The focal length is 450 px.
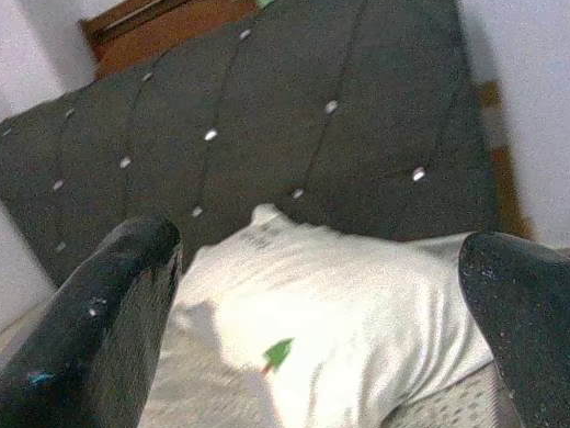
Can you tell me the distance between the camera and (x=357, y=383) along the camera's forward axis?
0.54 m

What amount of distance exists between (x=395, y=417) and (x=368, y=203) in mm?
503

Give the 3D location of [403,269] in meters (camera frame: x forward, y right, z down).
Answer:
(0.632, 0.169, 0.079)

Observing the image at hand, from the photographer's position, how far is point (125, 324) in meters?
0.07

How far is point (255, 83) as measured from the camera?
3.175 ft

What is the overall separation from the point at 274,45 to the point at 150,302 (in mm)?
928

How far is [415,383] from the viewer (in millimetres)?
576

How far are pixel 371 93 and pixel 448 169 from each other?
0.730 feet

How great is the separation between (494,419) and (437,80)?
0.60m

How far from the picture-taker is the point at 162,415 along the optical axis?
0.77 metres

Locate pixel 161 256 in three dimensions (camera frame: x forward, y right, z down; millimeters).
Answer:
(90, -25, 8)

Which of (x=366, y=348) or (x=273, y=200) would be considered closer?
(x=366, y=348)

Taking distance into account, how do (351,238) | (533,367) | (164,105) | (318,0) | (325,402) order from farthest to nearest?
(164,105), (318,0), (351,238), (325,402), (533,367)

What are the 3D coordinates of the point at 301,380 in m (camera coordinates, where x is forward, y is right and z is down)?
(0.553, 0.021, 0.207)

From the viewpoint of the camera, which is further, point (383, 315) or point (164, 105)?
point (164, 105)

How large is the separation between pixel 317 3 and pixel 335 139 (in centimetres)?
27.5

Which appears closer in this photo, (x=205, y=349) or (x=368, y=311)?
(x=368, y=311)

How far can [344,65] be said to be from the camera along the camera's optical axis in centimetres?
89.5

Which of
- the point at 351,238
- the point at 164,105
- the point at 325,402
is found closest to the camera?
the point at 325,402

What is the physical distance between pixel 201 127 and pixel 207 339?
0.48 m

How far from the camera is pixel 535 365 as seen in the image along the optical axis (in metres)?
0.07

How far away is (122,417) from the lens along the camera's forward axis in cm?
7.3

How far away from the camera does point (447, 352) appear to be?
1.934 ft
